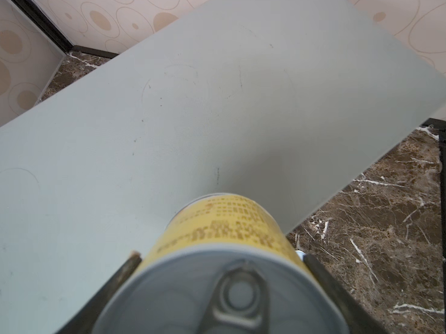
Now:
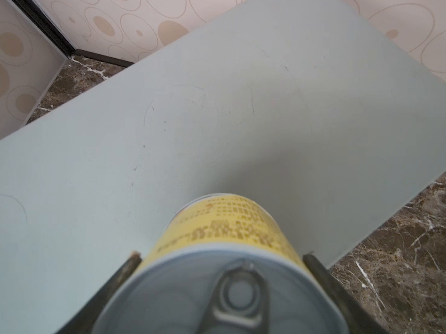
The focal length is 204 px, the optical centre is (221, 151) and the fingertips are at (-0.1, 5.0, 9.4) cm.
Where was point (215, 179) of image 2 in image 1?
[207, 148]
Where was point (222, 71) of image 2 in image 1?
[212, 51]
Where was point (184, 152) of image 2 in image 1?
[178, 125]
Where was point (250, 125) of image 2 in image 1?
[239, 99]
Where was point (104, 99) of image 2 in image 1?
[104, 81]
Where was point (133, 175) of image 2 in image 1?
[133, 146]
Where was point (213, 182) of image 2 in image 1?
[205, 151]
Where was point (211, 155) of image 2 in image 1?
[204, 127]
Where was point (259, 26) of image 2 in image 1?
[246, 8]
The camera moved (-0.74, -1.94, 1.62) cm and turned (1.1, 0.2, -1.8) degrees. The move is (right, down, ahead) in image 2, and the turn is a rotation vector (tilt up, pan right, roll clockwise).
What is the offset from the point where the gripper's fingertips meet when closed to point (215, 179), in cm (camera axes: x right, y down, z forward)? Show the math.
Match in image 1: (207, 148)
Lens distortion: small, but non-square pixels can throw off triangulation
Estimated depth ≈ 14.6 cm
Right of the camera = (x - centre x) * depth / focal length = (215 - 221) * 14.6 / 204 = -0.4 cm
Down from the camera = (y - centre y) * depth / focal length = (179 - 151) * 14.6 / 204 = 2.0 cm
Offset = (right, down, depth) - fingertips = (-0.4, 2.0, 14.6) - (-0.1, 5.0, 9.4) = (-0.3, -3.0, 5.2) cm
Between the fingers? no
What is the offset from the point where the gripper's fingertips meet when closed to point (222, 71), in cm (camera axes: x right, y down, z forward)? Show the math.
Match in image 1: (212, 51)
Lens distortion: small, but non-square pixels can throw off triangulation
Estimated depth ≈ 17.5 cm
Right of the camera ≈ 0.0 cm
Down from the camera ≈ -6.4 cm
Offset = (right, down, depth) - fingertips = (0.0, -6.4, 17.5) - (-0.1, 5.0, 9.4) = (0.1, -11.4, 8.1) cm
Between the fingers? no
